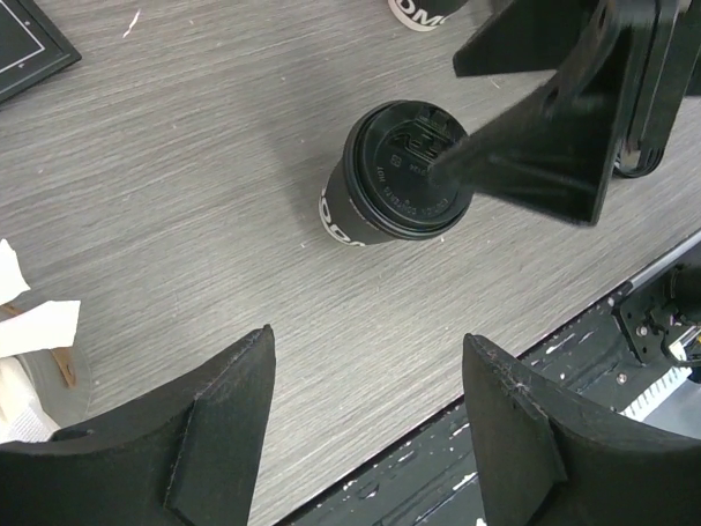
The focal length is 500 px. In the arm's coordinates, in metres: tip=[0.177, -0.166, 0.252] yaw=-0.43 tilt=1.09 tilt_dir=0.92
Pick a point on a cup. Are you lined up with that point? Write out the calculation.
Cup: pixel (380, 205)
Spot straight below the gripper: (242, 356)
Gap right in the image ≈ 0.057 m
Gap up in the image ≈ 0.086 m
Image right, in the arm's axes = (cos(yaw), sin(yaw)) = (cos(-0.43), sin(-0.43)) = (0.909, -0.417)
Image up, in the arm's axes = (-sin(yaw), cos(yaw)) = (0.417, 0.909)
Move = gap right × image right + gap up × image up = 0.057 × (0.909, -0.417) + 0.086 × (0.417, 0.909) = (0.088, 0.054) m
New position = tip + move = (0.177, -0.166) + (0.088, 0.054) = (0.265, -0.112) m
Length of the move = √(0.088² + 0.054²) = 0.103 m
Lined up (within 0.02 m)? 0.103 ≥ 0.02, so no
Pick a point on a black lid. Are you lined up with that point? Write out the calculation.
Black lid: pixel (407, 132)
Spot straight below the gripper: (242, 356)
Gap right in the image ≈ 0.070 m
Gap up in the image ≈ 0.130 m
Image right, in the arm's axes = (cos(yaw), sin(yaw)) = (cos(-0.43), sin(-0.43)) = (0.909, -0.417)
Image up, in the arm's axes = (-sin(yaw), cos(yaw)) = (0.417, 0.909)
Move = gap right × image right + gap up × image up = 0.070 × (0.909, -0.417) + 0.130 × (0.417, 0.909) = (0.118, 0.089) m
New position = tip + move = (0.177, -0.166) + (0.118, 0.089) = (0.295, -0.077) m
Length of the move = √(0.118² + 0.089²) = 0.148 m
Lined up (within 0.02 m)? 0.148 ≥ 0.02, so no
